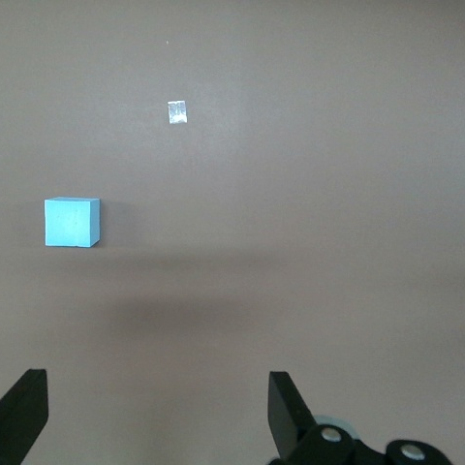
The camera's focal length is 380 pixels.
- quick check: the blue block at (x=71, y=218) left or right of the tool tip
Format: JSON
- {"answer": "left"}
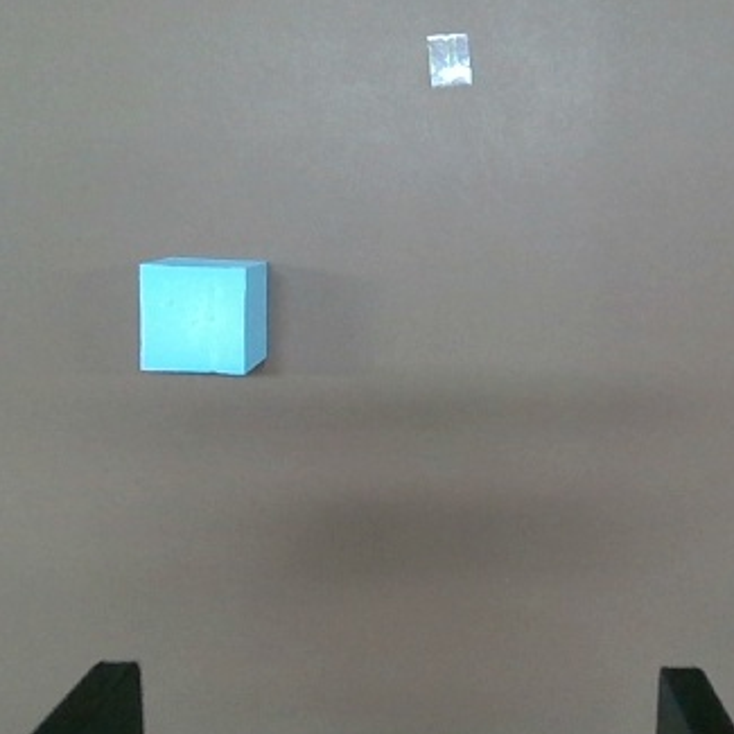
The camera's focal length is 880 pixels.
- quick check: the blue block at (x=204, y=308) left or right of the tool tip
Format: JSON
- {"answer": "left"}
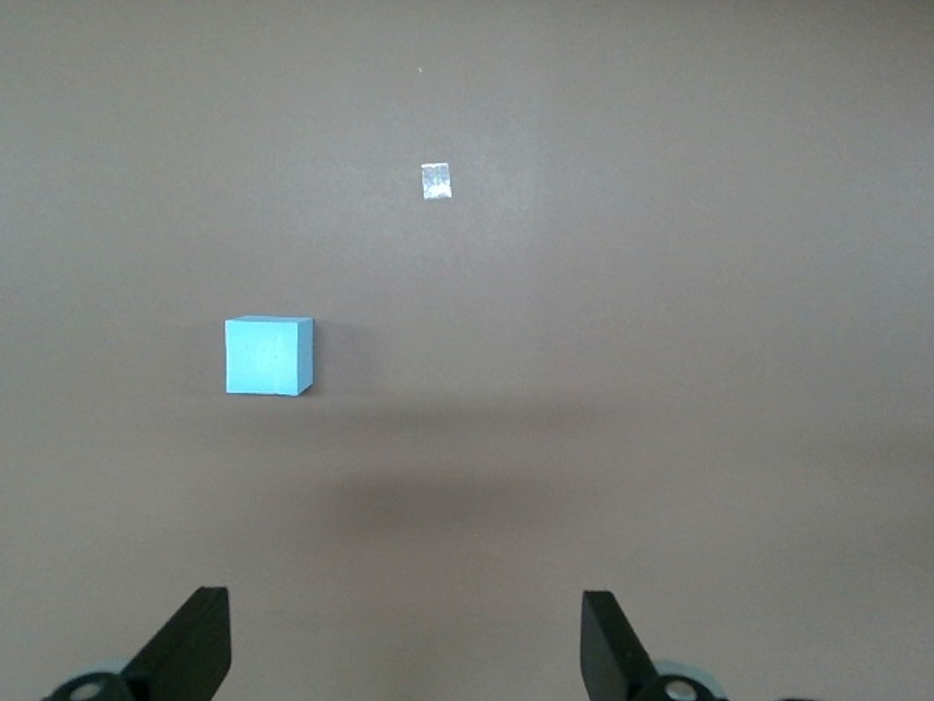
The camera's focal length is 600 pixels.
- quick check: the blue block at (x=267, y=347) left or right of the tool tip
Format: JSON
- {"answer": "left"}
